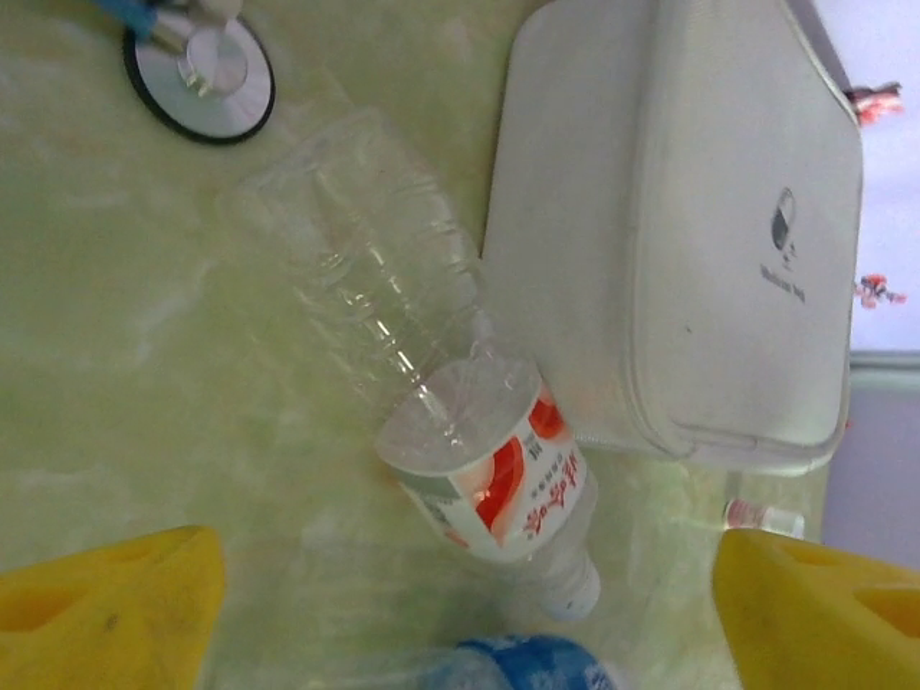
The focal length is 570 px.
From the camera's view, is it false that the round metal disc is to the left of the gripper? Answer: no
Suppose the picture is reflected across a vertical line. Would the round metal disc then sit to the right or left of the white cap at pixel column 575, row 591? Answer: right
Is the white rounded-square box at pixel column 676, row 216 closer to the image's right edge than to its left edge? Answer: yes
